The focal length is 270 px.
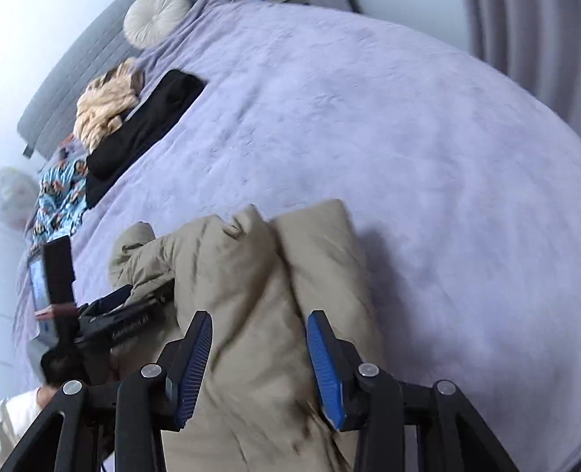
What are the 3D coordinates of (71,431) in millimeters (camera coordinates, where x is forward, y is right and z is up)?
(39, -54, -50)

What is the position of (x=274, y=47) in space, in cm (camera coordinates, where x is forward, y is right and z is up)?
(53.9, -2.3, 44.8)

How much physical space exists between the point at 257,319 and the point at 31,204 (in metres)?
2.568

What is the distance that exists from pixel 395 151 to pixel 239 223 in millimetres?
202

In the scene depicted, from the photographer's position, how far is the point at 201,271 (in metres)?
0.213

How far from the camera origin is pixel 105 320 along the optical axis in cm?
17.4

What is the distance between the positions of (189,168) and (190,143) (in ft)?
0.259

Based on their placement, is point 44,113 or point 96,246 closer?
point 96,246

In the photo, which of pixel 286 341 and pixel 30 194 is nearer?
pixel 286 341

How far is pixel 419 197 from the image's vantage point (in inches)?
10.30

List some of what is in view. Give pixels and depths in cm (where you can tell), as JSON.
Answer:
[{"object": "lilac plush bedspread", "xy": [399, 146], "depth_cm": 29.6}, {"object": "headboard", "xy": [99, 42], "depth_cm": 100.8}, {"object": "round cream cushion", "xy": [156, 17]}]

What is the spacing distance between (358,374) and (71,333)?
196mm

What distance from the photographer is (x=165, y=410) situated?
5.9cm

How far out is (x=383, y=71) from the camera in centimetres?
35.1

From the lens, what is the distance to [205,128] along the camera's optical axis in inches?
20.40

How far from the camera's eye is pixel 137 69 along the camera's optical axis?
0.957 metres

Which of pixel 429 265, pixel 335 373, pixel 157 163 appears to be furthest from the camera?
pixel 157 163

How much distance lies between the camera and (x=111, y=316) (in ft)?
0.596
